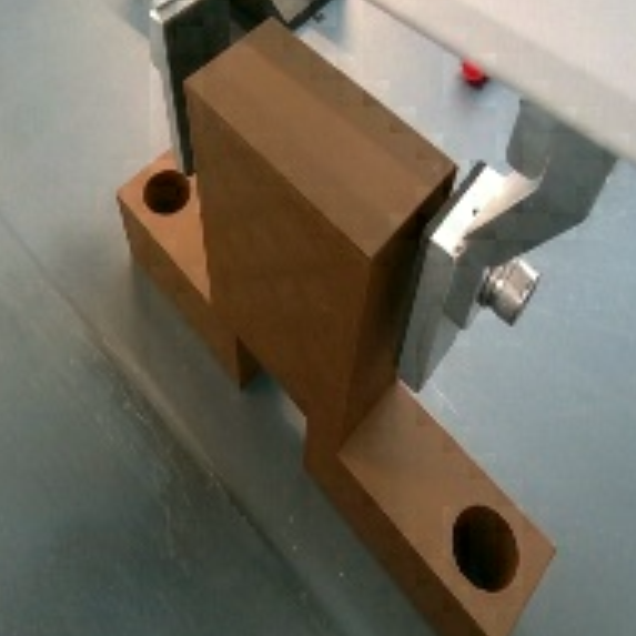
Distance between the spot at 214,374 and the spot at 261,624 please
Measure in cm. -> Approximately 8.6 centimeters.
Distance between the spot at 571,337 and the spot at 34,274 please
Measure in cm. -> Approximately 22.3 centimeters.
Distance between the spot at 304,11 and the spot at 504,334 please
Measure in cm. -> Approximately 18.6 centimeters.
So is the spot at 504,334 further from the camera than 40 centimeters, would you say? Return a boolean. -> false
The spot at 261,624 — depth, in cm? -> About 13.8 centimeters.
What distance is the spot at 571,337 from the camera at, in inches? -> It's roughly 8.9 inches from the lens.
